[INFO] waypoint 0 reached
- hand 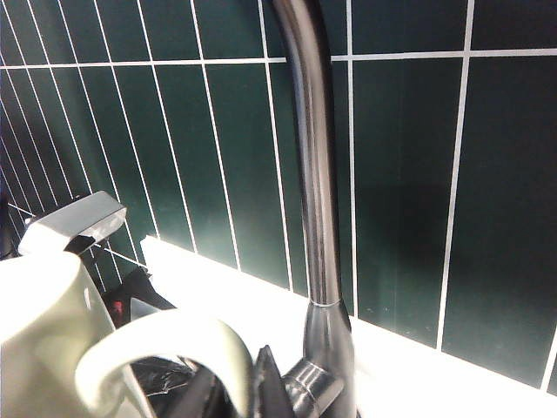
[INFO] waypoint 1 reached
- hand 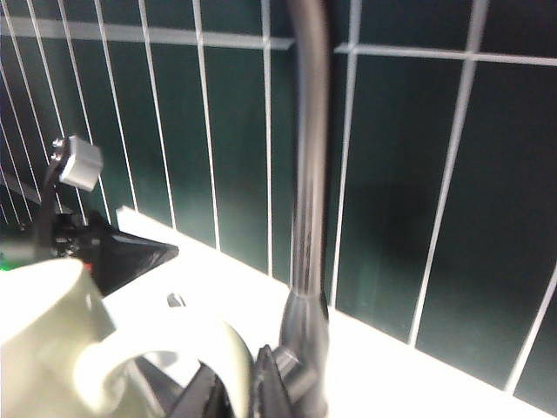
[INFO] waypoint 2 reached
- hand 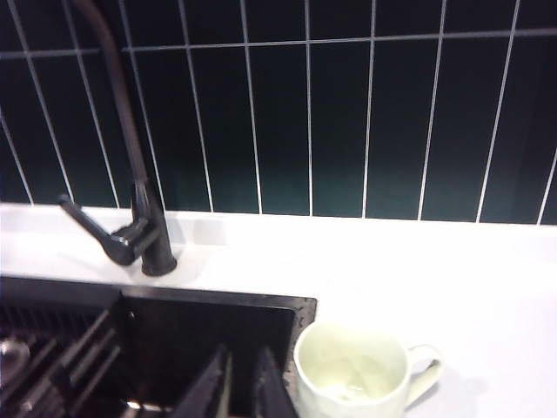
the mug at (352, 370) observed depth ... 14 inches
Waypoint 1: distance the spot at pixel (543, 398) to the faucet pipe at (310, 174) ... 9 inches
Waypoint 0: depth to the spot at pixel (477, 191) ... 11 inches
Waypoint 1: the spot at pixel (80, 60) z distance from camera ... 20 inches
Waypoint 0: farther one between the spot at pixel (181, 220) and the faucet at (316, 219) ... the spot at pixel (181, 220)
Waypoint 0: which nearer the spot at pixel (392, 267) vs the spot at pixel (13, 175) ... the spot at pixel (392, 267)
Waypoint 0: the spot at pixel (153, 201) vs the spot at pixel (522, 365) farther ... the spot at pixel (153, 201)
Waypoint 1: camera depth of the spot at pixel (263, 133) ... 15 inches
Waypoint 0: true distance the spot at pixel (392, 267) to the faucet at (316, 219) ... 5 inches
